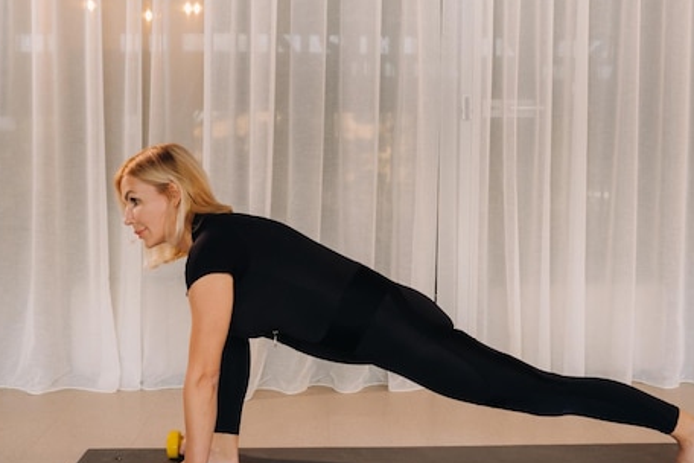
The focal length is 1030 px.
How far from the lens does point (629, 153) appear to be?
387 centimetres

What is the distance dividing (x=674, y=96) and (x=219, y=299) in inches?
87.0

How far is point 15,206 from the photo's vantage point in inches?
147

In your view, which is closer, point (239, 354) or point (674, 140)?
point (239, 354)

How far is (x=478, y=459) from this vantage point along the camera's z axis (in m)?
2.99

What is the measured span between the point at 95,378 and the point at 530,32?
2.06 meters

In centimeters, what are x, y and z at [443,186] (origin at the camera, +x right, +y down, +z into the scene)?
(36, -17, 387)

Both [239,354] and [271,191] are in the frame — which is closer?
[239,354]

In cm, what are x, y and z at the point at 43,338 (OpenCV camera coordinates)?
(-111, 39, 375)

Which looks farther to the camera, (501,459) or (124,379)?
(124,379)

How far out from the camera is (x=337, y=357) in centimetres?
261

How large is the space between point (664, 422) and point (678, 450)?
469mm

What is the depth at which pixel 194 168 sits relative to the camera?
2582 mm

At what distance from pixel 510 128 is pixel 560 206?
360 mm

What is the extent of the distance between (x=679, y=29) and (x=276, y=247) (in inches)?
82.2

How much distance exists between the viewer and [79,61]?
3715 mm

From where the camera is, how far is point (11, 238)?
3.75m

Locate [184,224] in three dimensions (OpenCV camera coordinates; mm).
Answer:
(-406, -17, 2581)

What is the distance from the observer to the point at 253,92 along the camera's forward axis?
3706 mm

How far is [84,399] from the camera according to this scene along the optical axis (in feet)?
11.9

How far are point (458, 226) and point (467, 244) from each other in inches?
3.0
